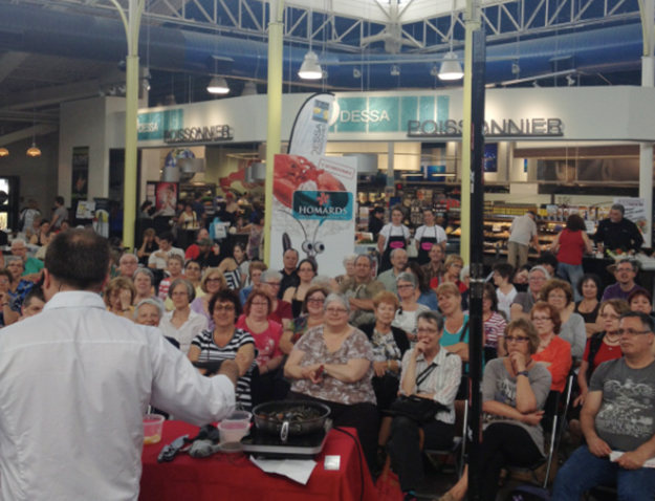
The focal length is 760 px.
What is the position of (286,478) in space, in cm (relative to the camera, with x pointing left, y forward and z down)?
(14, 269, 80)

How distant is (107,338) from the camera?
2.10m

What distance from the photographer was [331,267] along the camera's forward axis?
8078mm

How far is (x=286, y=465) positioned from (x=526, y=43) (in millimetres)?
13672

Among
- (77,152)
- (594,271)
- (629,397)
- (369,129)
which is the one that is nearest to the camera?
(629,397)

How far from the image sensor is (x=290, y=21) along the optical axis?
57.7 ft

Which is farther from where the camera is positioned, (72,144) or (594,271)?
(72,144)

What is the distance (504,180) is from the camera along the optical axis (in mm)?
15625

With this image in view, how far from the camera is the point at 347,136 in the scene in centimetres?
1342

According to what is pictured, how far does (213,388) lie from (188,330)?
11.2 feet

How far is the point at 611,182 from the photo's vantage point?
14578 millimetres

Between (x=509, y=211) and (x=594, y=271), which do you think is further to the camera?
(x=509, y=211)

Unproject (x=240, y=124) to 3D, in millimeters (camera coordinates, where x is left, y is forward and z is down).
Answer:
(1626, 14266, -2361)

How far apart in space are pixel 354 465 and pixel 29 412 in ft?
4.24

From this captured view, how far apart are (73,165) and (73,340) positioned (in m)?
18.8

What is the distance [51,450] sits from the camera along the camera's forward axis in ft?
6.78

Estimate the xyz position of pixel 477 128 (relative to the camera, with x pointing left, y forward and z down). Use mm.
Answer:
(-487, 2479, -397)

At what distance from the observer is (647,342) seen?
12.9 feet

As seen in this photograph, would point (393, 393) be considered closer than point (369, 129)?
Yes

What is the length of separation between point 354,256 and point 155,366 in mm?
5406

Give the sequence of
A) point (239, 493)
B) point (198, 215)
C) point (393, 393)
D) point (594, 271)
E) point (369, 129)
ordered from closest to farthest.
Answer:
point (239, 493)
point (393, 393)
point (594, 271)
point (369, 129)
point (198, 215)

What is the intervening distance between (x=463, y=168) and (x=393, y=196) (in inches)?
180

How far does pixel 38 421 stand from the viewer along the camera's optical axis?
2072 mm
